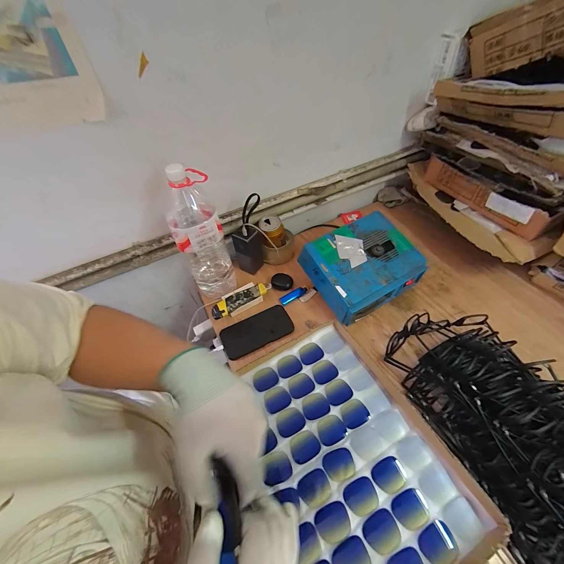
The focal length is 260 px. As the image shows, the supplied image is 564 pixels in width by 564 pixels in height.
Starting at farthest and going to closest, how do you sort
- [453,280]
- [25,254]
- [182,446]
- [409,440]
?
1. [453,280]
2. [25,254]
3. [409,440]
4. [182,446]

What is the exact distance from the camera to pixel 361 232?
2.097 ft

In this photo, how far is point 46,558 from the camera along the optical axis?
0.656ft

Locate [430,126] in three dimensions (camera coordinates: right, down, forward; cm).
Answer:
(40.7, -42.8, 72.2)

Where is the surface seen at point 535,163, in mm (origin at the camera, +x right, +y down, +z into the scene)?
(528, -247, 548)

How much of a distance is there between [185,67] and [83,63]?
5.91 inches

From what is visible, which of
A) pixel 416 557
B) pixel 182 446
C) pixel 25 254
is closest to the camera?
pixel 182 446

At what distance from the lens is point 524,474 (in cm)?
37.2

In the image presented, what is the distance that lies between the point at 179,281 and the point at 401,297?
23.90 inches

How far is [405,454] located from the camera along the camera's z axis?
0.439m

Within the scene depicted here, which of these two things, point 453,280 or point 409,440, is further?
point 453,280

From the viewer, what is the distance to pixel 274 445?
0.456m

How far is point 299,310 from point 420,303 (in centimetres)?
29.8

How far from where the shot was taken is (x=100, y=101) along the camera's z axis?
418 mm

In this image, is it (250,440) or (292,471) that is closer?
(250,440)

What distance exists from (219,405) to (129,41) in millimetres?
514

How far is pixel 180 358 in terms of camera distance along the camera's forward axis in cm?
28.4

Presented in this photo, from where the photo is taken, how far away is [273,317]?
0.635m

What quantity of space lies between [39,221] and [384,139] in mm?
872

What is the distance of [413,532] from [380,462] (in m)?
0.089

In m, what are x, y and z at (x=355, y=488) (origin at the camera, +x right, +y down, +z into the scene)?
(0.115, 0.326, 0.414)

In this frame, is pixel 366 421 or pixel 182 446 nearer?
pixel 182 446

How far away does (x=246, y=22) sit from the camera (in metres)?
0.421
